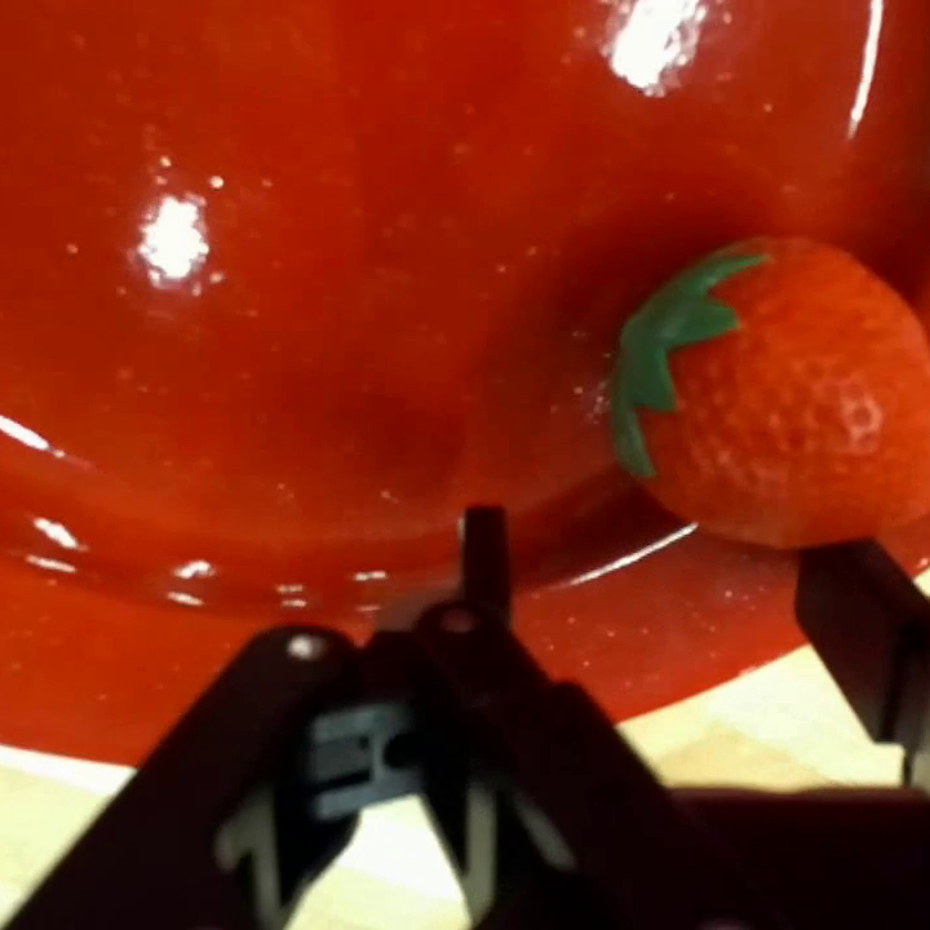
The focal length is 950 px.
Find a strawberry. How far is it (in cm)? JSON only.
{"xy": [785, 401], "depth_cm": 12.5}
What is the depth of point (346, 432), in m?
0.165
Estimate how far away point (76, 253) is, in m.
0.140
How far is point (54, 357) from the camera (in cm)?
15.0
